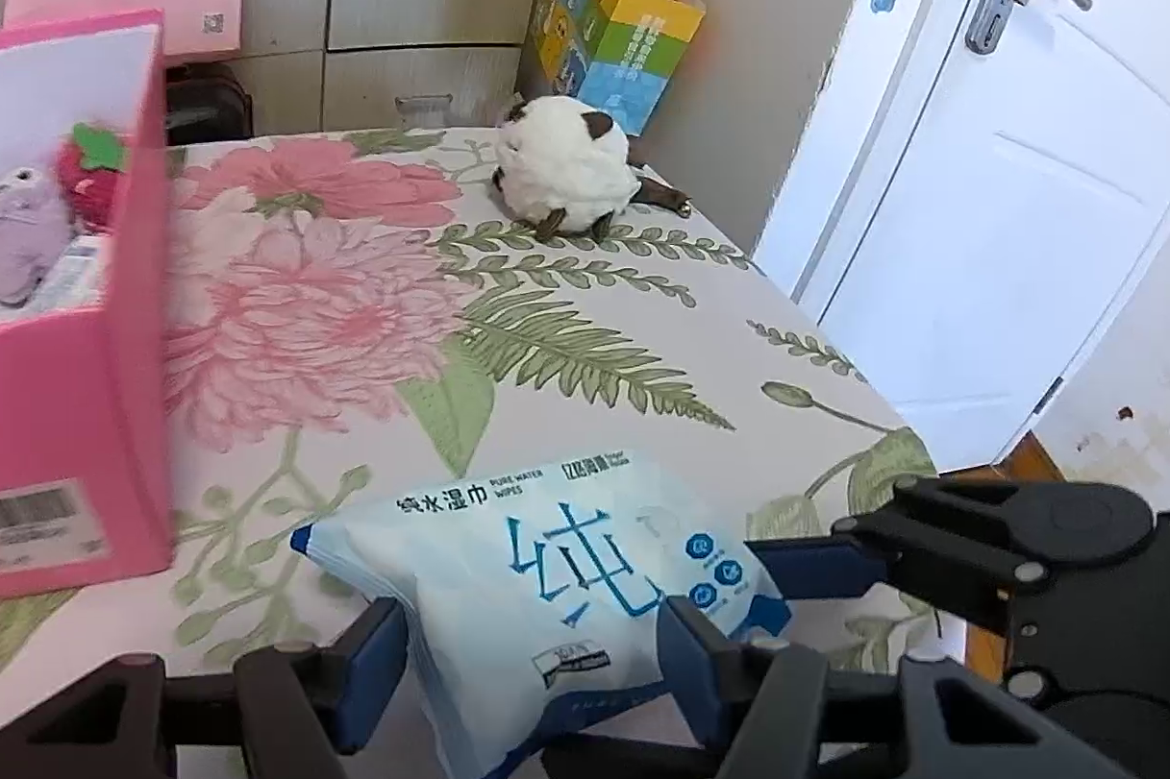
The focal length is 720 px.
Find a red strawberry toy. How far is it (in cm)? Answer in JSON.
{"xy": [89, 163], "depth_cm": 30.1}
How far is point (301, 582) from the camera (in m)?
0.223
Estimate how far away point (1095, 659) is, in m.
0.104
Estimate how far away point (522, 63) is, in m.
1.119
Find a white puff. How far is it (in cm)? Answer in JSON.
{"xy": [549, 159], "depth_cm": 35.5}
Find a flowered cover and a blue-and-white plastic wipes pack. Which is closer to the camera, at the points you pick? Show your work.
Flowered cover: pixel (367, 337), depth ≈ 30.9 cm
Blue-and-white plastic wipes pack: pixel (528, 580), depth ≈ 16.2 cm
Compare the depths: 16.2 < 30.9
Closer: blue-and-white plastic wipes pack
